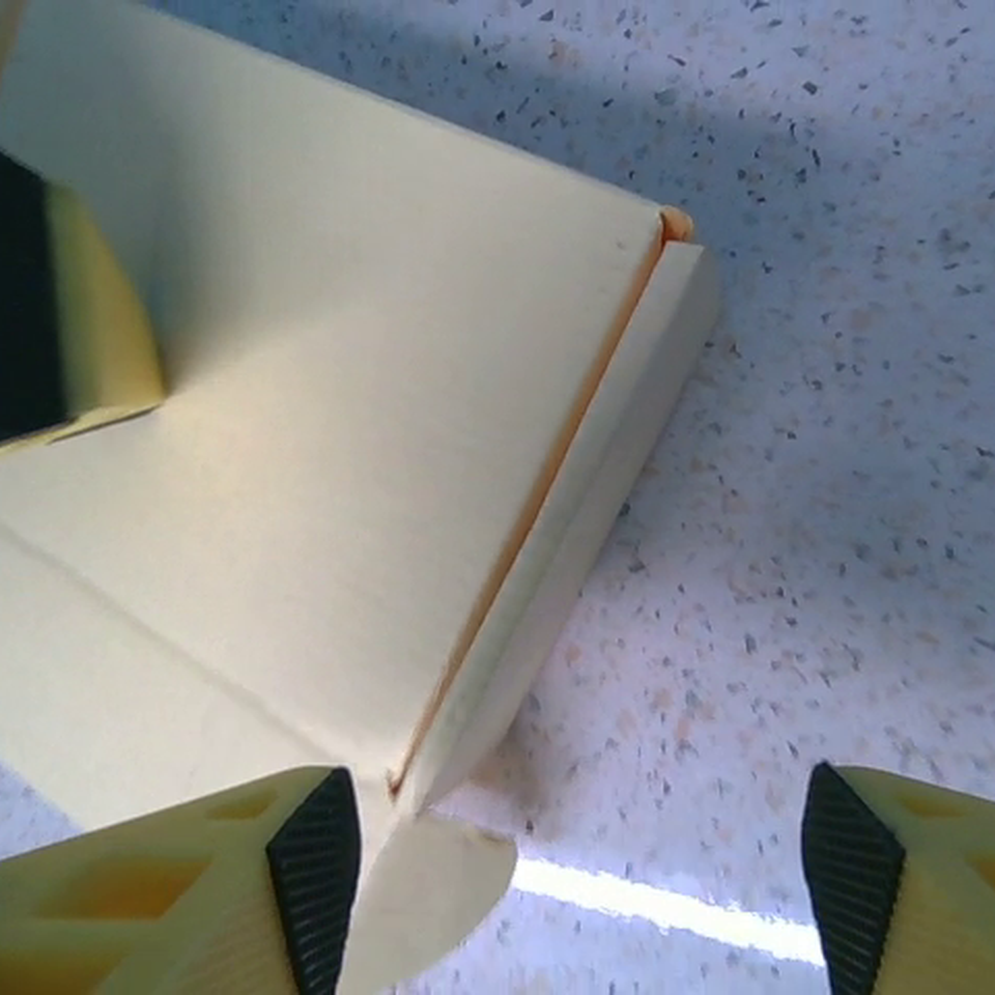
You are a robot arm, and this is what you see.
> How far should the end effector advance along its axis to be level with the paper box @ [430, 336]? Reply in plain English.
Something like 6.1 centimetres.
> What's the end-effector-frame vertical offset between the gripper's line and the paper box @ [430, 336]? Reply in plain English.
The paper box @ [430, 336] is 3.9 centimetres up.
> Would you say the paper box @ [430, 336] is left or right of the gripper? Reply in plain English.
From what I can see, left.
